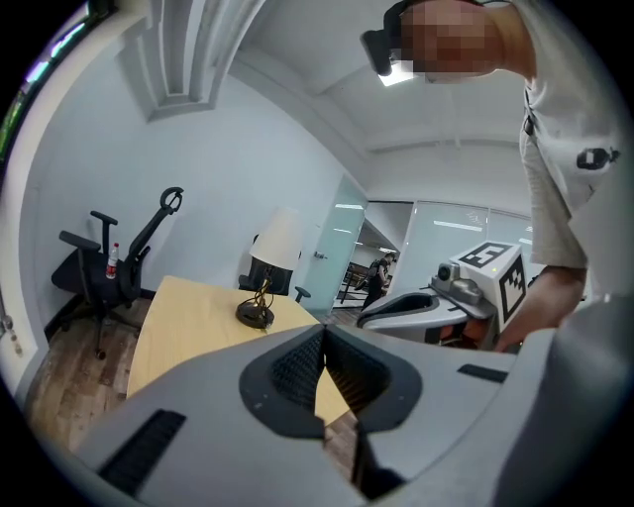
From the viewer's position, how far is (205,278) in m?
1.304

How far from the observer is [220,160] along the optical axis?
3.761 ft

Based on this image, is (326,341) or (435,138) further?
(435,138)

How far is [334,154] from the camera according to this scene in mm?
2058

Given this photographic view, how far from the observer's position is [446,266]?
147 millimetres

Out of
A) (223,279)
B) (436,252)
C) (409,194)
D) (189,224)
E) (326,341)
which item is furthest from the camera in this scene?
(409,194)

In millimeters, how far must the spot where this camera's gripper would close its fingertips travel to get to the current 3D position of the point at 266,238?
345

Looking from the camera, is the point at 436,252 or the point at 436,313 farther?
the point at 436,252

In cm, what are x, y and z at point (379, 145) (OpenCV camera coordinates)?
(106.9, -194.6, 224.1)

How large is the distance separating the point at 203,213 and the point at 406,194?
2.717 meters

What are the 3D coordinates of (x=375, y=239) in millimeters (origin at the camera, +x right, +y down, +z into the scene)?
(1387, -353, 3591)

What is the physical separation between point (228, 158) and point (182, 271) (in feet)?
3.892

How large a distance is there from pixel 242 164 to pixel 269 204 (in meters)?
0.511

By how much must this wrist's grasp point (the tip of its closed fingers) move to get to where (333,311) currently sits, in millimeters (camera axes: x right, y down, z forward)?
(264, 1156, 2870)

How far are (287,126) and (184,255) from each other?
182.4cm

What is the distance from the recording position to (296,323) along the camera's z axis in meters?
0.547

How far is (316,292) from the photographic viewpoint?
2355 mm

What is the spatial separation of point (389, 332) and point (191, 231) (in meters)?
1.646

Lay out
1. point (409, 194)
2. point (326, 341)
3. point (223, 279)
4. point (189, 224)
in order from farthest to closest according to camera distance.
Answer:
1. point (409, 194)
2. point (223, 279)
3. point (189, 224)
4. point (326, 341)

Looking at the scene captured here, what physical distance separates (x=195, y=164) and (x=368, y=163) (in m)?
2.770

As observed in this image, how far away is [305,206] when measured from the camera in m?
1.880

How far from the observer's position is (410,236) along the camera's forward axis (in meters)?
1.984

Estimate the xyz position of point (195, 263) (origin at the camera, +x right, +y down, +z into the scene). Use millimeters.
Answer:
(-1217, 104, 1216)

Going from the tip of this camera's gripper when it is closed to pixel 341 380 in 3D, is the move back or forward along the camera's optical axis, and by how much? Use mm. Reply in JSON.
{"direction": "back", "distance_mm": 28}

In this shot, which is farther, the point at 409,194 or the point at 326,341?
the point at 409,194

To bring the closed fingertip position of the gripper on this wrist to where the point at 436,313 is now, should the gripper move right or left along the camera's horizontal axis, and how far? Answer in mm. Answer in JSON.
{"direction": "right", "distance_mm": 100}

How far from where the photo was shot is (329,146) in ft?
6.477
